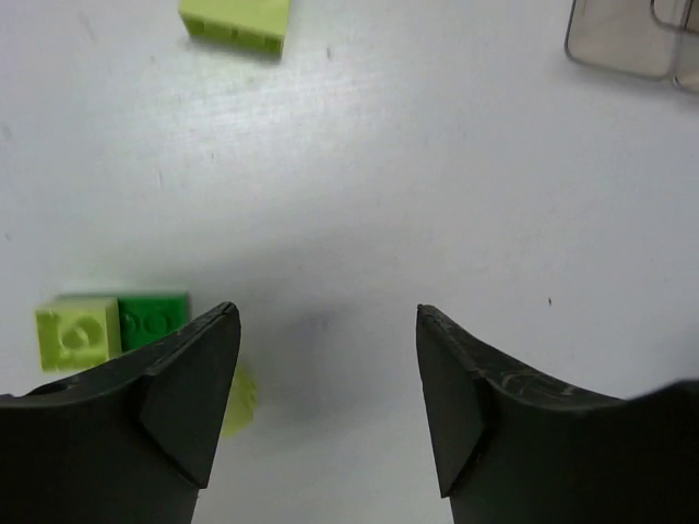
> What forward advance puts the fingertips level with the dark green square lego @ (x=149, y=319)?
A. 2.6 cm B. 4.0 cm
B
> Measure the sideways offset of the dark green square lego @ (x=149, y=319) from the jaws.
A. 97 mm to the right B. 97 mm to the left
B
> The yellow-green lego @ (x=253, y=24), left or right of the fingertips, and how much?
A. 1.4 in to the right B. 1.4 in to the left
B
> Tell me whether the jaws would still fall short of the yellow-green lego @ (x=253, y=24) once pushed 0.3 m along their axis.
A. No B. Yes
A
